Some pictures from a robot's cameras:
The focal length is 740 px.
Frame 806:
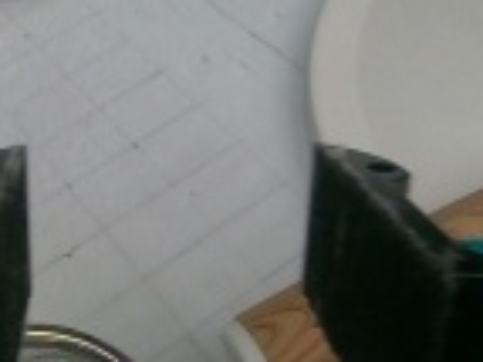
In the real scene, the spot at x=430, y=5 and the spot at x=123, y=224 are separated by 11.3 centimeters, point to point.
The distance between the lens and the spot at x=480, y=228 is 16.4 centimeters.
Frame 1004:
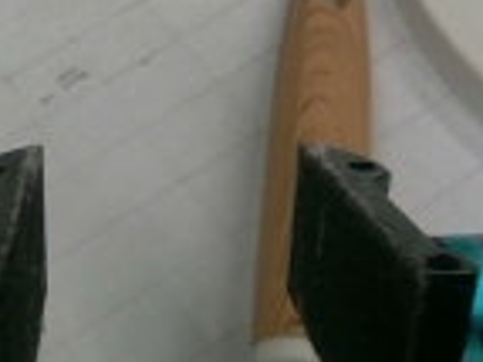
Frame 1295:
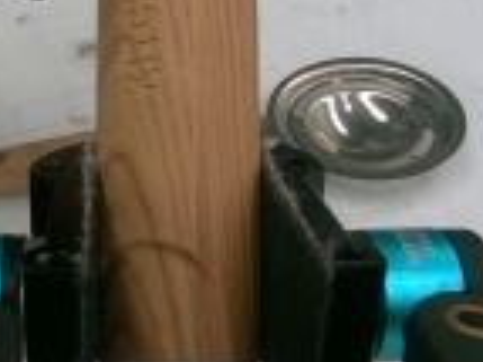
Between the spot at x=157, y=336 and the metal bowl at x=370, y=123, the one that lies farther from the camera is the metal bowl at x=370, y=123.
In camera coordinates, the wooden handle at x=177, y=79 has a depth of 7.9 centimeters.
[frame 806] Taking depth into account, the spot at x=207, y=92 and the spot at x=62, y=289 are 7.7 centimeters apart.
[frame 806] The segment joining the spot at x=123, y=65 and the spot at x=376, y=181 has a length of 15.8 centimeters.
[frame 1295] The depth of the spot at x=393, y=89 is 31.2 centimeters.
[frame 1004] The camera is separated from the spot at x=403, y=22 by 21.0 centimeters.
